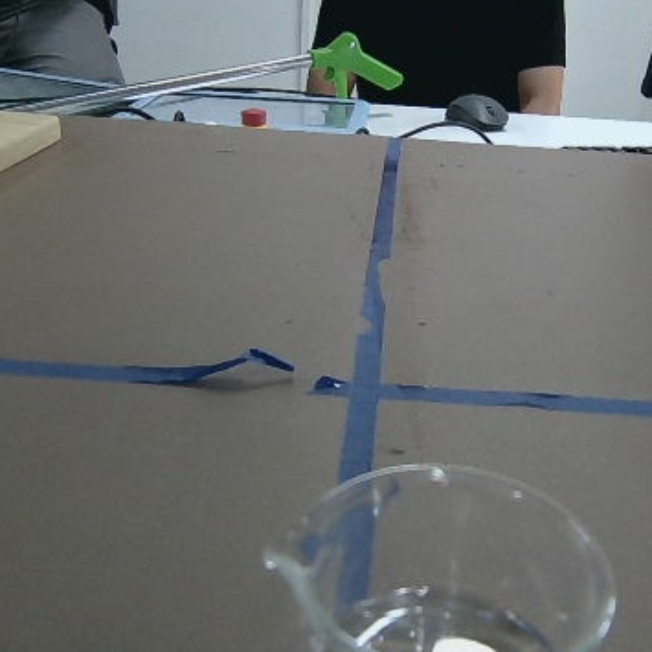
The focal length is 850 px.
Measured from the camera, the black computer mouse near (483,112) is 1223mm away.
